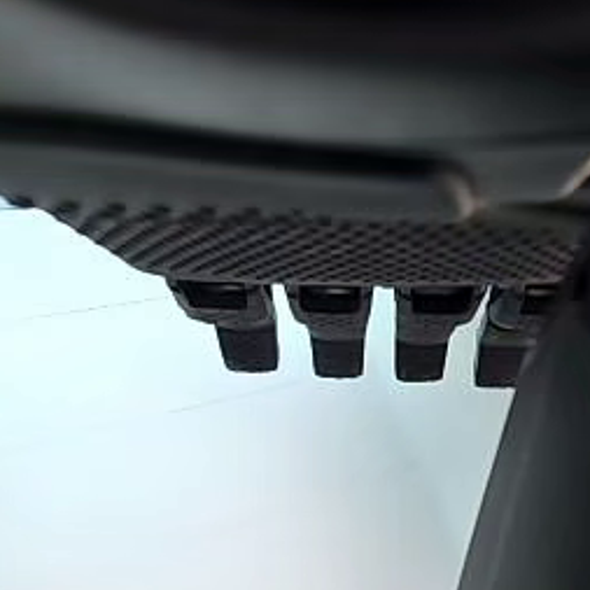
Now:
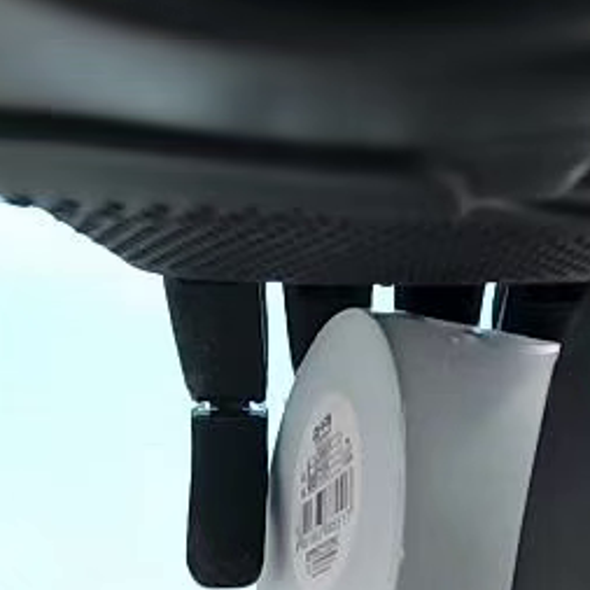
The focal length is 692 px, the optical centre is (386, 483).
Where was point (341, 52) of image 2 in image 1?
on the gripper
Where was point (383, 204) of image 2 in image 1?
on the gripper
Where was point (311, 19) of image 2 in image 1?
on the gripper
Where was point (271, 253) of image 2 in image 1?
on the gripper
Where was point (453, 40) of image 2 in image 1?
on the gripper
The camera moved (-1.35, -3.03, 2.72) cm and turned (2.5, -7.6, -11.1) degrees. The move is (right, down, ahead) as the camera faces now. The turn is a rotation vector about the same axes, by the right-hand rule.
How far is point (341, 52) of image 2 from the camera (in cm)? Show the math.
Same point in image 1: it moves with the camera, so can't triangulate
Estimated depth ≈ 4.2 cm
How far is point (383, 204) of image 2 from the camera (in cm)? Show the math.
Same point in image 1: it moves with the camera, so can't triangulate
Estimated depth ≈ 5.2 cm
